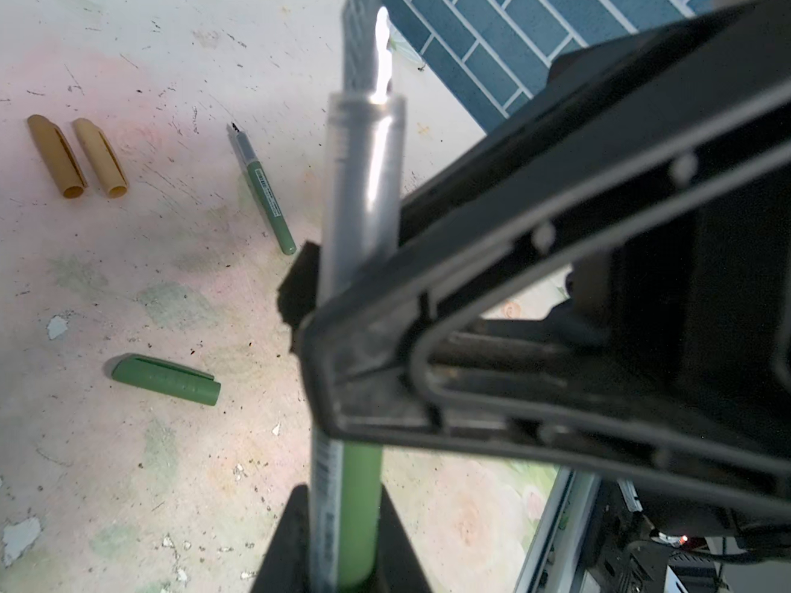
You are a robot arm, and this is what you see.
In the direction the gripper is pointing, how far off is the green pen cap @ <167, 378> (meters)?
About 0.123 meters along the axis.
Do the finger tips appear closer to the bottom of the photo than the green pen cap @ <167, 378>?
Yes.
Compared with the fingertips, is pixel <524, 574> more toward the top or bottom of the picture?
Pixel <524, 574> is nearer the bottom of the picture than the fingertips.
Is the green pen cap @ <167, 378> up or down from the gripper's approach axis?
The gripper should go down.
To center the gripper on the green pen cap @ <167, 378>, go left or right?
It's left for the green pen cap @ <167, 378>.
